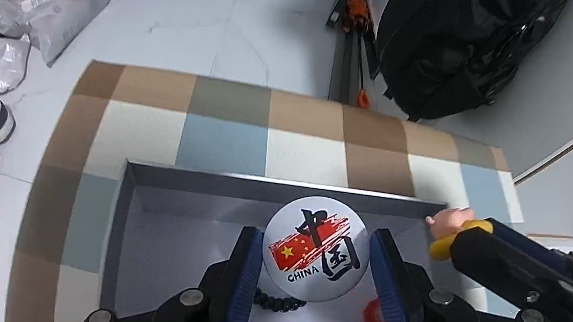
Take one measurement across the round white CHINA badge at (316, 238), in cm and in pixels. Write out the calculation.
Physical size ≈ 4.1 cm
Edges: (316, 196), (316, 302)
Size in pixels = 302 − 196 = 106 px
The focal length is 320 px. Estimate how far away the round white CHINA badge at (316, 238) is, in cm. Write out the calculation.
Depth = focal length × physical size / size in pixels = 320 × 4.1 / 106 = 12.4 cm
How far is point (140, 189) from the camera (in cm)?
14.6
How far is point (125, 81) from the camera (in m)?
0.208
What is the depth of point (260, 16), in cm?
94.8
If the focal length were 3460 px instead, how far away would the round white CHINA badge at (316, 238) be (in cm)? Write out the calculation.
Depth = focal length × physical size / size in pixels = 3460 × 4.1 / 106 = 133.8 cm
